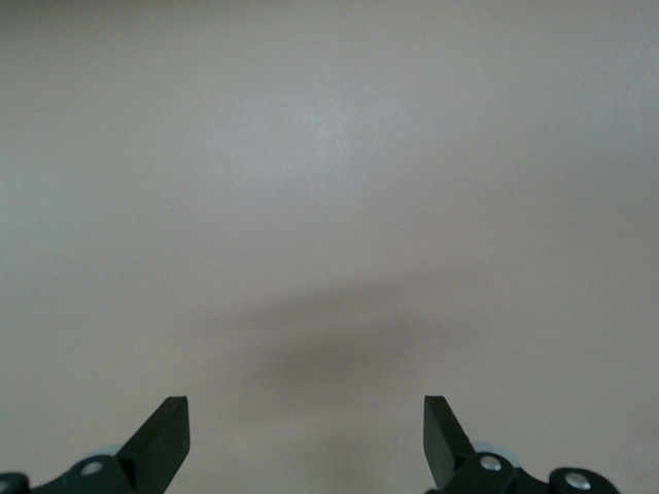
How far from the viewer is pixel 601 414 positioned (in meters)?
0.61

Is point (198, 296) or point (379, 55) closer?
point (379, 55)

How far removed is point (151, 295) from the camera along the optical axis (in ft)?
1.92

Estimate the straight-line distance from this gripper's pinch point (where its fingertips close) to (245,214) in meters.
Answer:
0.44

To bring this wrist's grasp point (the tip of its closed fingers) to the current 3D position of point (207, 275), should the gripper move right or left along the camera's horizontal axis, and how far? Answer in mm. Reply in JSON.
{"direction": "left", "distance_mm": 172}

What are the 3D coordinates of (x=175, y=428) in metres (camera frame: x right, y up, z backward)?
(-0.055, -0.062, -0.138)

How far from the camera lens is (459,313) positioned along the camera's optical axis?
593mm

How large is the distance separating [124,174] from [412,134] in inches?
16.19

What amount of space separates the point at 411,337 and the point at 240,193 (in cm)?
32.7

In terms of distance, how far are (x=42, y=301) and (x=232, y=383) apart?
0.30 m

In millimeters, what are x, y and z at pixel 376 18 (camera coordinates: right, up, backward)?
(59, 318, -539)

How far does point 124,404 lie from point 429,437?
611 mm

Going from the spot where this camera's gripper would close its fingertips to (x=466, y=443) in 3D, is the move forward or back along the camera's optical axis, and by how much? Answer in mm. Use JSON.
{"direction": "back", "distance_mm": 48}

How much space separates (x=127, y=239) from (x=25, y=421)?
1.082 feet

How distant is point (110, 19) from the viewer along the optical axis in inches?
21.06

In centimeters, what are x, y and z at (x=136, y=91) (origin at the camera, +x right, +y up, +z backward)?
(-27.1, 22.2, -54.8)

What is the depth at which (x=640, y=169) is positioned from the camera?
0.57 m

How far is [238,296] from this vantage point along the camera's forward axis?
586mm

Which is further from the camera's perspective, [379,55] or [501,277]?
[501,277]

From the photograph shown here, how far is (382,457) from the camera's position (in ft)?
2.04

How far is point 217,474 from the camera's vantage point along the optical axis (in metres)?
0.62

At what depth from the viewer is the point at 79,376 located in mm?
599

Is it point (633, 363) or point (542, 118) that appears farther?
point (633, 363)

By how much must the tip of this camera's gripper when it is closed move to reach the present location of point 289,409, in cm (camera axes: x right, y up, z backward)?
(-5.5, -17.9, -44.5)

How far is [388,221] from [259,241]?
0.615ft
